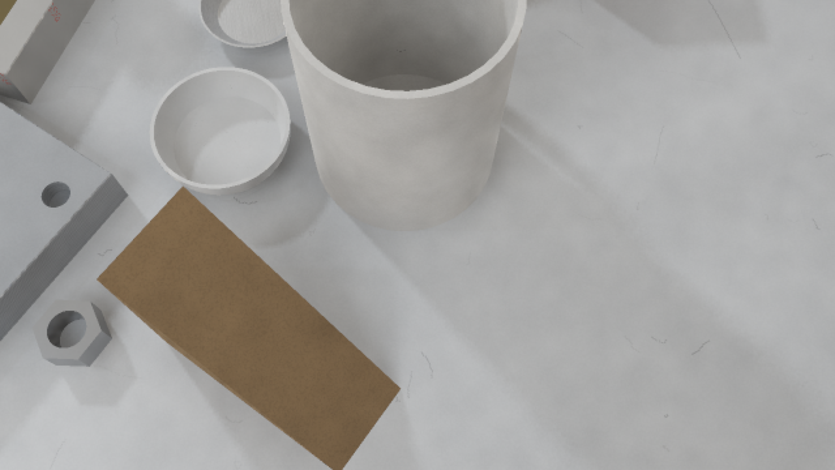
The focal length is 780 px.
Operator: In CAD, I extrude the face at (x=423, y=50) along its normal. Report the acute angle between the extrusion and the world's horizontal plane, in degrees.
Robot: 0°
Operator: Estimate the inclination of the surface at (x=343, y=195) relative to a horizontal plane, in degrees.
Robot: 90°
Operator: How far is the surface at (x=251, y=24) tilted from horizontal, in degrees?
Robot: 0°
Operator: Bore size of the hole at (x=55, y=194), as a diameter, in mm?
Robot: 13 millimeters
